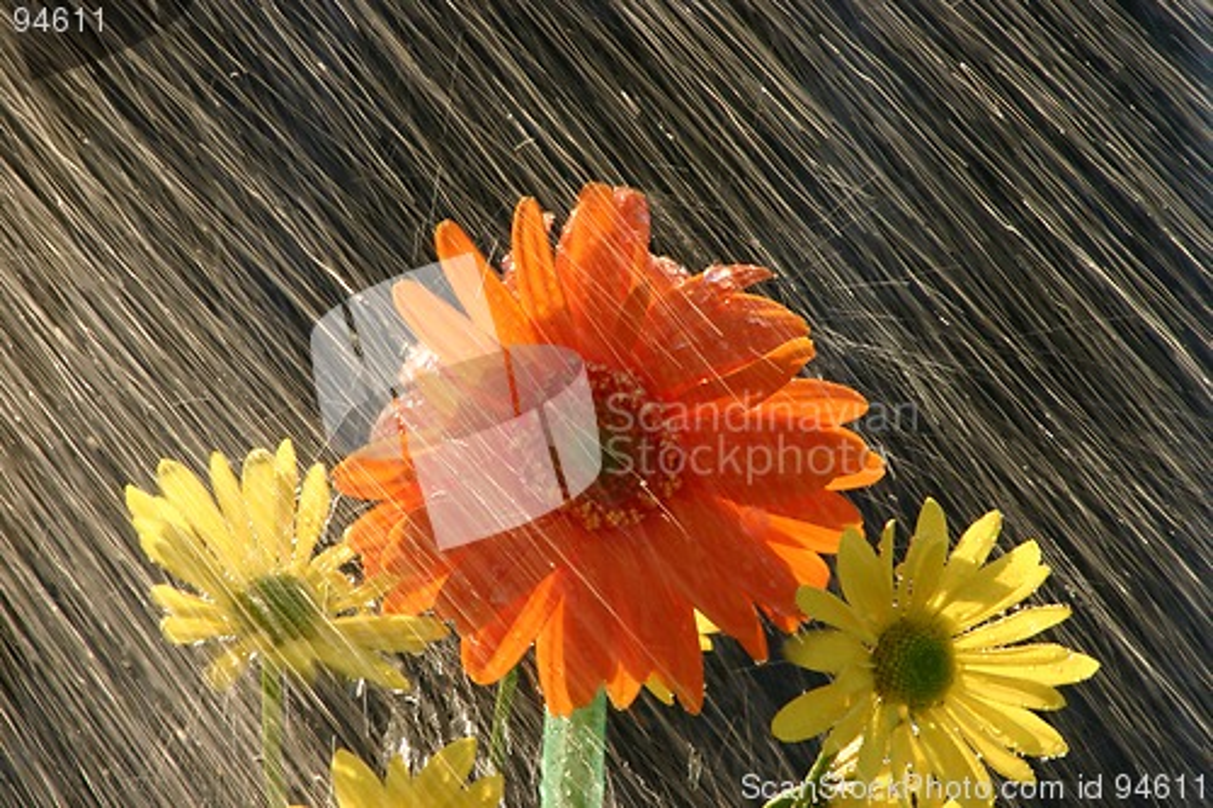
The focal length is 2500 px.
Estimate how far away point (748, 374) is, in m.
0.470
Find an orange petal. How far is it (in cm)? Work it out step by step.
Pixel: (772, 462)
Edge pixels: (687, 464), (864, 459)
Size in the image = √((864 - 687)² + (464 - 459)²) = 177 px
Real size ≈ 3.3 cm
Depth = focal length · real size / size in the image = 2500 · 3.3 / 177 = 46.6 cm
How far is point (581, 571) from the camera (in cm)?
45.8
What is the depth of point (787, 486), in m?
0.467
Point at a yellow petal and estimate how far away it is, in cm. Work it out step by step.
Pixel: (1032, 663)
Edge pixels: (957, 658), (1097, 668)
Size in the image = √((1097 - 957)² + (668 - 658)²) = 140 px
Real size ≈ 2.7 cm
Depth = focal length · real size / size in the image = 2500 · 2.7 / 140 = 48.2 cm
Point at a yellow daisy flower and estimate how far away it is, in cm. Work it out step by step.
Pixel: (265, 573)
Edge pixels: (127, 486), (406, 680)
Size in the image = √((406 - 127)² + (680 - 486)²) = 340 px
Real size ≈ 6.5 cm
Depth = focal length · real size / size in the image = 2500 · 6.5 / 340 = 47.8 cm
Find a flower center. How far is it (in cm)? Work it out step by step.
Pixel: (627, 452)
Edge pixels: (627, 372), (627, 525)
Size in the image = 525 - 372 = 153 px
Real size ≈ 2.9 cm
Depth = focal length · real size / size in the image = 2500 · 2.9 / 153 = 47.4 cm
